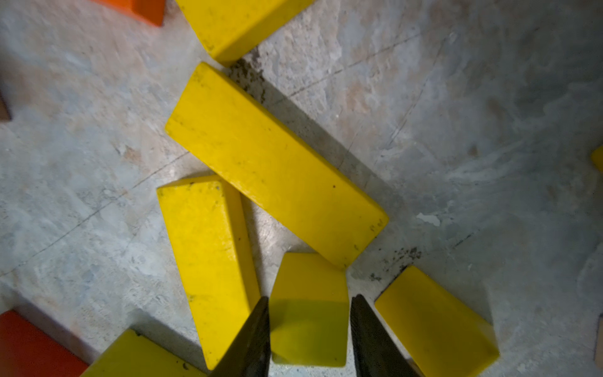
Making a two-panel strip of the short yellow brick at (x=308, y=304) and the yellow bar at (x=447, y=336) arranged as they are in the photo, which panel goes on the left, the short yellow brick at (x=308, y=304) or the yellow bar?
the short yellow brick
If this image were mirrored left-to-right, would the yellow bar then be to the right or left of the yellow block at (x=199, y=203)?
left
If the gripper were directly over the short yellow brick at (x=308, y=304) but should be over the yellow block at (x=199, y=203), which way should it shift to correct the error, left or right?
left
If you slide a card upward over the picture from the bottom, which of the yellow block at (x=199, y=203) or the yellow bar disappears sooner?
the yellow bar
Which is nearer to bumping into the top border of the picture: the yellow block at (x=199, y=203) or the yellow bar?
the yellow block
